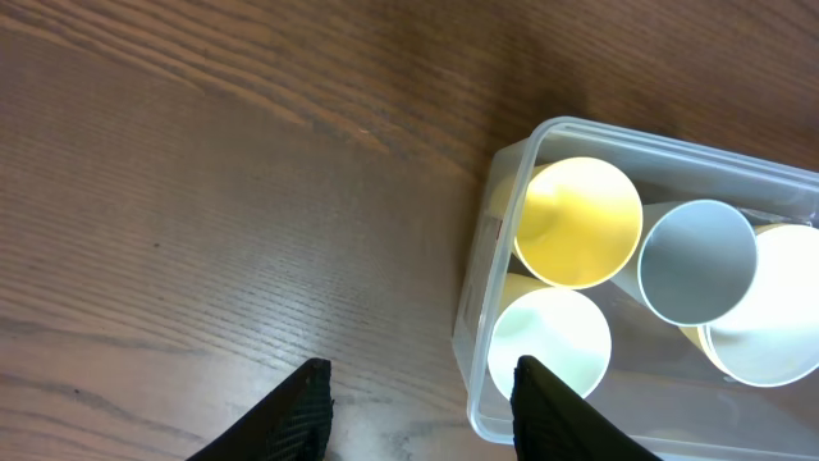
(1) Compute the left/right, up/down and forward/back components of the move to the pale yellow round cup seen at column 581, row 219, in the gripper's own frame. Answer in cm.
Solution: right by 11.6 / down by 4.6 / forward by 18.9
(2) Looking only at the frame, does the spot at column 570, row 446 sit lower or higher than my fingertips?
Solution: lower
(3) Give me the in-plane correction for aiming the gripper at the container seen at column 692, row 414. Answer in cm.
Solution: right by 25.0 / down by 23.6
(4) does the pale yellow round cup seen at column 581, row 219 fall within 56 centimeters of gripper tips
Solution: yes
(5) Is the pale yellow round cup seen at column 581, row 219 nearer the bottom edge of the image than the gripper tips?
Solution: no
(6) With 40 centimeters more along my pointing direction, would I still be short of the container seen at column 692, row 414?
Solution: no
